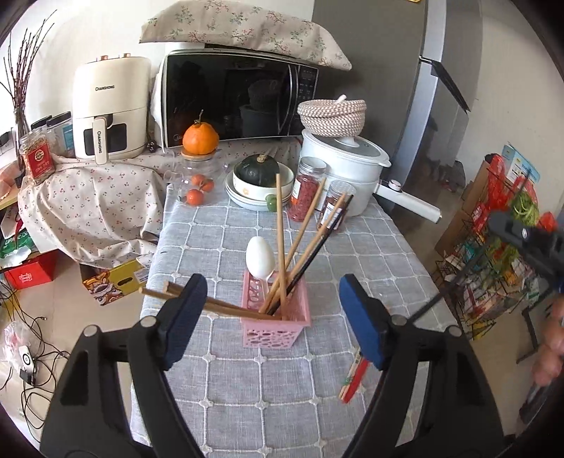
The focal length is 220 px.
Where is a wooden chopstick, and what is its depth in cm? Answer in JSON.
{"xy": [265, 305], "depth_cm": 25.9}
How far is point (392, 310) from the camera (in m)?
0.339
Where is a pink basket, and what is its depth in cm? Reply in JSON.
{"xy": [259, 333], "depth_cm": 23.6}
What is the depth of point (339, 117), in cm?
43.0
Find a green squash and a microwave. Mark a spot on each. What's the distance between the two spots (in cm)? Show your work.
Green squash: at (257, 169), depth ≈ 48.7 cm
Microwave: at (249, 94), depth ≈ 50.5 cm
Gap across the image ≈ 22.0 cm
Depth gap = 50.5 - 48.7 = 1.8 cm
Total distance = sqrt(gap across the image^2 + depth gap^2) = sqrt(22.0^2 + 1.8^2) = 22.1 cm
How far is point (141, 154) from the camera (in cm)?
51.6
